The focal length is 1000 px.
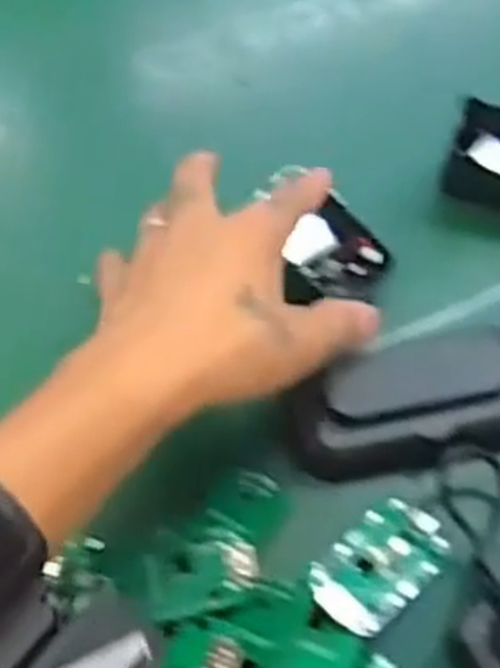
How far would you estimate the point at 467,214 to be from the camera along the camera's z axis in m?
0.53

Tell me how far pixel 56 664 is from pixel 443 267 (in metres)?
0.33

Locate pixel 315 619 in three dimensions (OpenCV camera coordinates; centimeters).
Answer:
(2.4, 10.7, 39.8)

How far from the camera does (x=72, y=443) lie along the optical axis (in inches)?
12.60

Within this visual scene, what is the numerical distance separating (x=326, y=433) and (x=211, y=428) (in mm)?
57

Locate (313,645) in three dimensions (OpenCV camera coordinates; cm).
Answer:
(2.2, 11.4, 38.9)

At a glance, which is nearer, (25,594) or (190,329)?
(25,594)

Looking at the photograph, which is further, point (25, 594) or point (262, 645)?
point (262, 645)

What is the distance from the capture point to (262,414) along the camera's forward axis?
45.9cm

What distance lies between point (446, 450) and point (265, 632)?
4.25 inches

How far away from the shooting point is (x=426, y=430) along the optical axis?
1.424 ft

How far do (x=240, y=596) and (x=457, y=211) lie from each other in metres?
0.24

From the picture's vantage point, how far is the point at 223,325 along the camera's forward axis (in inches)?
14.26

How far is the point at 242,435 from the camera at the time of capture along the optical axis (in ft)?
1.49

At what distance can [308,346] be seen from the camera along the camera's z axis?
1.277 ft

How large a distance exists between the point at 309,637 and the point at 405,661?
0.04 metres

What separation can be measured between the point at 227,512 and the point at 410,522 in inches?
2.90

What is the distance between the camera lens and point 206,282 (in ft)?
1.23

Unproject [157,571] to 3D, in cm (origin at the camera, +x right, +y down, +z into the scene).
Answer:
(-3.6, 9.0, 39.5)

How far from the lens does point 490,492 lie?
0.43m
